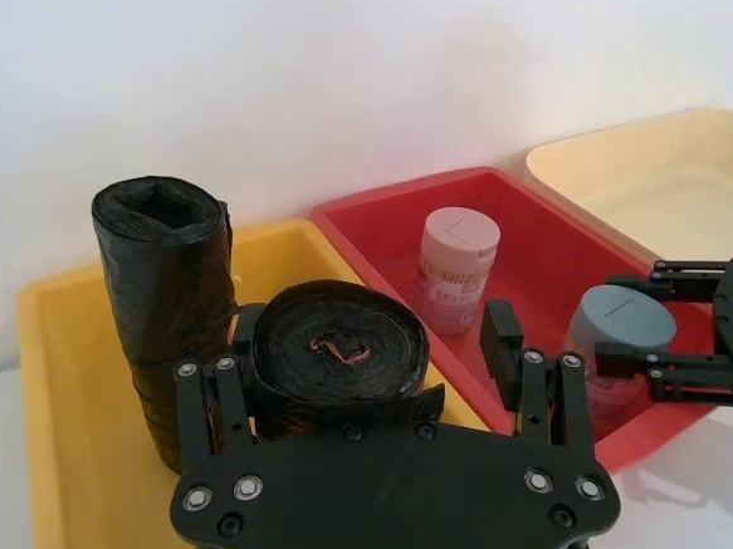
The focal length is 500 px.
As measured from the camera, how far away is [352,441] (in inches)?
4.68

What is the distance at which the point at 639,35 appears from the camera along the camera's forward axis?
46.4cm

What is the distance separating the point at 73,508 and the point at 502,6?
40.3cm

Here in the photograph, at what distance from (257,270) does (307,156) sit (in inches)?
3.43

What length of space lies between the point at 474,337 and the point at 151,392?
9.60 inches

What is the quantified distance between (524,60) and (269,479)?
1.309ft

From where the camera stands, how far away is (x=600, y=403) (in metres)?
0.28

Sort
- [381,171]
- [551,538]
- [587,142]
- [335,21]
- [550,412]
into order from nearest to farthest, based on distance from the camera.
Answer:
[551,538] < [550,412] < [335,21] < [381,171] < [587,142]

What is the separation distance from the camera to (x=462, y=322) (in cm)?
36.8

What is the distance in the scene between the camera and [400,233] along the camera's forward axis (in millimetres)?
415

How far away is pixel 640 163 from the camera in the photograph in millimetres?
570

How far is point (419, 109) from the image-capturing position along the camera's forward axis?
0.37m

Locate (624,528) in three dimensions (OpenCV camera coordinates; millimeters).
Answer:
(147, 145, 280)

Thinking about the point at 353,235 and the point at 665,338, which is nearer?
the point at 665,338

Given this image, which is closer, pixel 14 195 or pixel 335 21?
pixel 14 195

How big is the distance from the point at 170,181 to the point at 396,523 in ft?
0.50

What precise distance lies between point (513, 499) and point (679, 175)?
2.130 feet

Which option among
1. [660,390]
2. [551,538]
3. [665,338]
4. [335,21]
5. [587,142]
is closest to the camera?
[551,538]

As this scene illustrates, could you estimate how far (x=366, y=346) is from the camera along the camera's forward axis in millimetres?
150

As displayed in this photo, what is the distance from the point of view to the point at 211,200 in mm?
193

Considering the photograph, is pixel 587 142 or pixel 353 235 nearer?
pixel 353 235

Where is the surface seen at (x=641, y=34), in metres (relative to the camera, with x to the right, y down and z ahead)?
(0.260, -0.227, 0.465)

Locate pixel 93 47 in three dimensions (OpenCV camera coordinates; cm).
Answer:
(-13.1, -10.9, 23.4)
